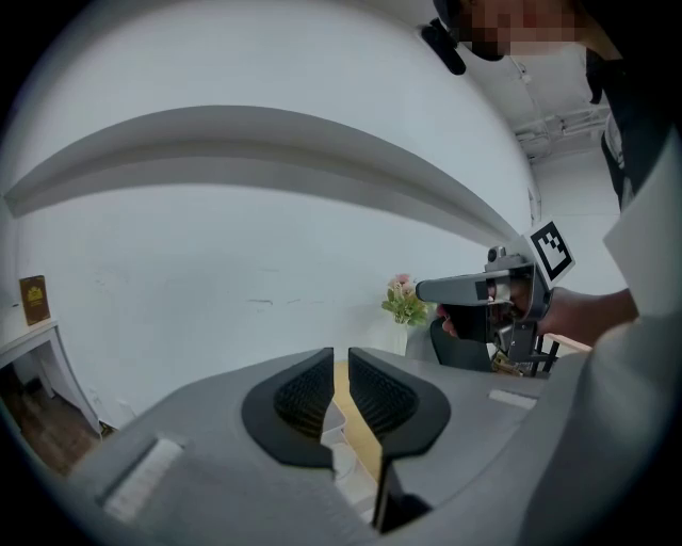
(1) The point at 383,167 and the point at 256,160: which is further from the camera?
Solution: The point at 383,167
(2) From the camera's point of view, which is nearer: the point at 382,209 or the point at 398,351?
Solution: The point at 398,351
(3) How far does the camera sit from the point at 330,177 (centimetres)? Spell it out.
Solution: Fifty-two centimetres
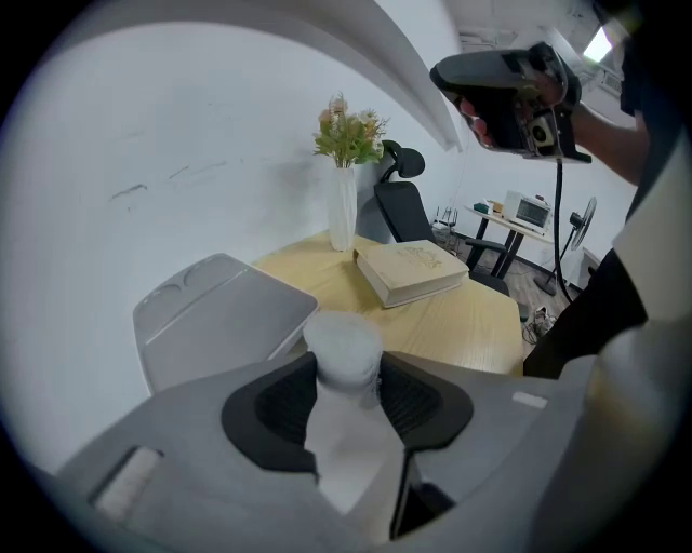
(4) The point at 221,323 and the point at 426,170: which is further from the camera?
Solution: The point at 426,170
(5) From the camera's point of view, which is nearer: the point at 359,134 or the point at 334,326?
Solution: The point at 334,326
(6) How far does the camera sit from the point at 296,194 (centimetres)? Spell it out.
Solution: Forty-four centimetres
